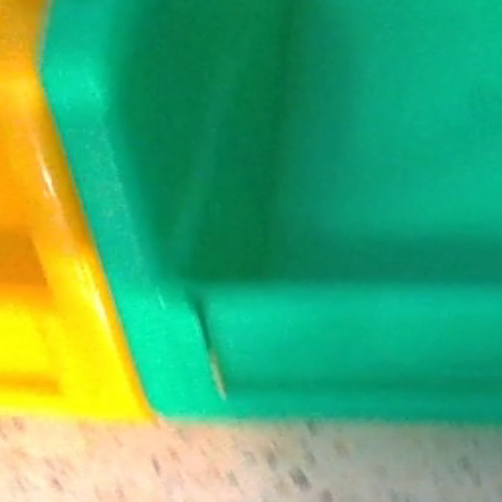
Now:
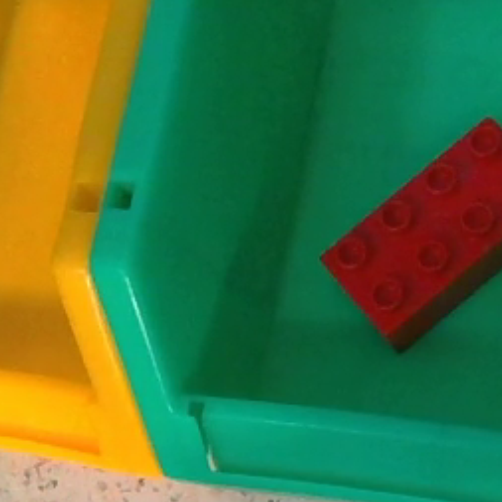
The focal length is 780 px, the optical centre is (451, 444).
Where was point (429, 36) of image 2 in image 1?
out of view
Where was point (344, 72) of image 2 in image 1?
out of view
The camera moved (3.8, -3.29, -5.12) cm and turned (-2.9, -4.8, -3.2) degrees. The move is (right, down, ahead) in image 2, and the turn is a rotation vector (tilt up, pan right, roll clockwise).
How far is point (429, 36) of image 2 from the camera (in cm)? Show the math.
Same point in image 1: out of view, so can't triangulate
Depth ~ 24.9 cm
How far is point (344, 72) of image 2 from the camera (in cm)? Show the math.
Same point in image 1: out of view, so can't triangulate
Depth ~ 25.0 cm
